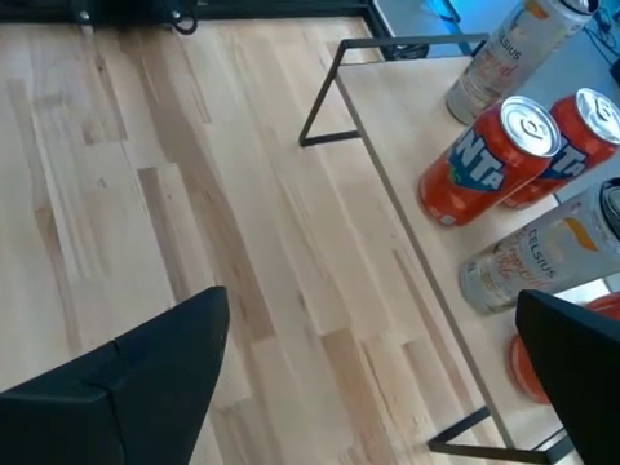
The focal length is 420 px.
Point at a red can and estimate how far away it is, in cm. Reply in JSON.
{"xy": [500, 154], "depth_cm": 30.8}
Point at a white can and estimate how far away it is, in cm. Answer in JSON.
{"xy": [544, 21], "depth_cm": 34.5}
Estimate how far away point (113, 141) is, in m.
0.479
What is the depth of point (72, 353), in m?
0.386
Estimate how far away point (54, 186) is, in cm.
43.8
